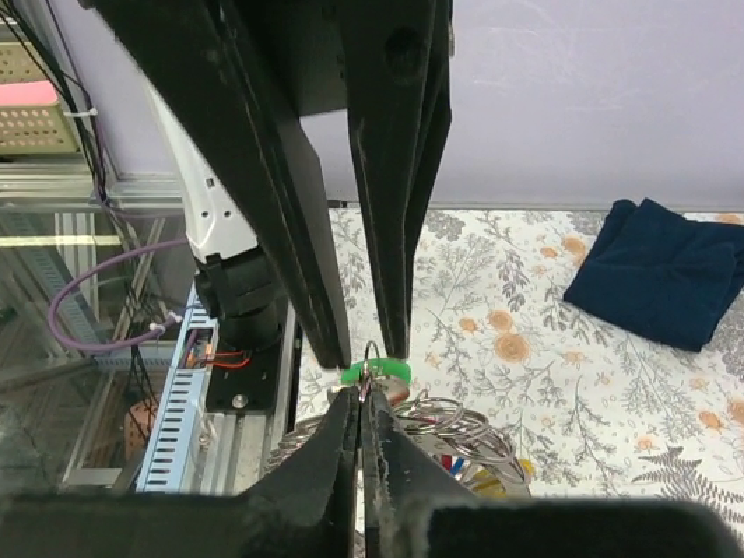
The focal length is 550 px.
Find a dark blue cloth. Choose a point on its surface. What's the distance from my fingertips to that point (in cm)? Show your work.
Where the fingertips would meet: pixel (363, 399), depth ~ 14.9 cm
Dark blue cloth: pixel (660, 274), depth ~ 63.5 cm
Ahead = object depth - fingertip depth = 63.5 - 14.9 = 48.6 cm
Right of the fingertips ~ 34.5 cm
Down from the fingertips ~ -8.4 cm
Distance = sqrt(ahead**2 + right**2 + down**2) = sqrt(48.6**2 + 34.5**2 + (-8.4)**2) = 60.2 cm
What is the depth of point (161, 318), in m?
0.639
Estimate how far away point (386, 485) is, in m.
0.082
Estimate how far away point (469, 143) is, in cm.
76.7
